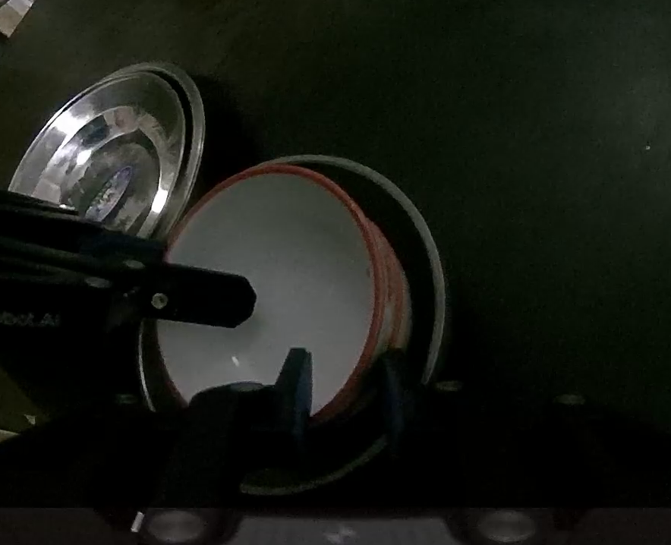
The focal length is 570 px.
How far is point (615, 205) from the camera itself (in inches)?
8.01

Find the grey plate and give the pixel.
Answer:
(423, 263)

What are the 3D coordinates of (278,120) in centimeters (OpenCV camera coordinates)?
(-3.2, -8.3, 30.0)

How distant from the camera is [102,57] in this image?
0.418 m

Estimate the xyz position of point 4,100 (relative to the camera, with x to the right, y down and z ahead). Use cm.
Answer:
(-33.8, -16.9, 48.7)

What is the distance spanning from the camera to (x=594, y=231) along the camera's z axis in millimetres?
205

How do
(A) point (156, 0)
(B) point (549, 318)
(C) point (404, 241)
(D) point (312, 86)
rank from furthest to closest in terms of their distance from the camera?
(A) point (156, 0), (D) point (312, 86), (B) point (549, 318), (C) point (404, 241)

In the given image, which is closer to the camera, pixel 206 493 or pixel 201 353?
pixel 206 493

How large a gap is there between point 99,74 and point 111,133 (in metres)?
0.111

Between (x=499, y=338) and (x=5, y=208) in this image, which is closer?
(x=5, y=208)

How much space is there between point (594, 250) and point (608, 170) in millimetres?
36

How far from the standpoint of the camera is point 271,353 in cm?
18.4

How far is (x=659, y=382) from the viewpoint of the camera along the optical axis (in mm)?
174

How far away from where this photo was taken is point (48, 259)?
12.7cm

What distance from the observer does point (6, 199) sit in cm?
18.9

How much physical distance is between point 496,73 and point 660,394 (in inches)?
6.39

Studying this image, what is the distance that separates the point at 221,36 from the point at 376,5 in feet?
0.376

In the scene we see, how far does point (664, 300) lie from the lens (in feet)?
0.600
